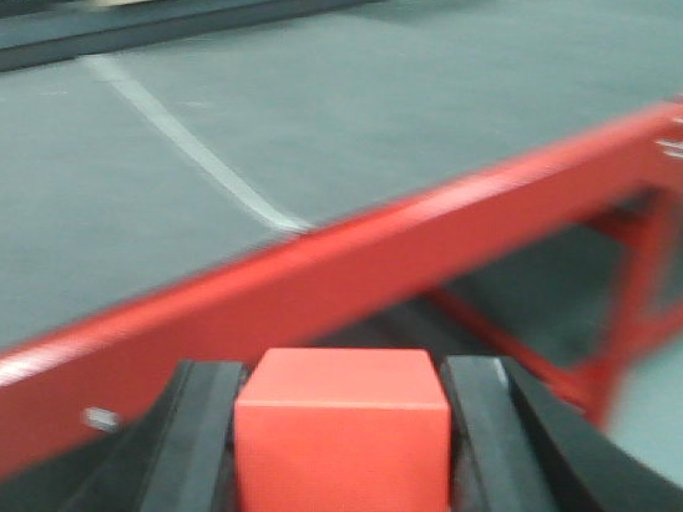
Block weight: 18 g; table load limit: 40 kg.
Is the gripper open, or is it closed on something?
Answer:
The gripper is closed on something it is holding.
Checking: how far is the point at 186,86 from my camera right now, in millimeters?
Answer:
The depth is 1020 millimeters.
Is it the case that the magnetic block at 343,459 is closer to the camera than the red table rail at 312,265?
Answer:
Yes
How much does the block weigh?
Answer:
The block weighs 18 g.
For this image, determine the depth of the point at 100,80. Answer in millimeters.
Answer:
Approximately 1078 millimeters.
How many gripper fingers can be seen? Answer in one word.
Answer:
Two
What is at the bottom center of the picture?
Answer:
It is a plain orange-red block.
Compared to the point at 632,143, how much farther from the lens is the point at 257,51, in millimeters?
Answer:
About 417 millimeters.
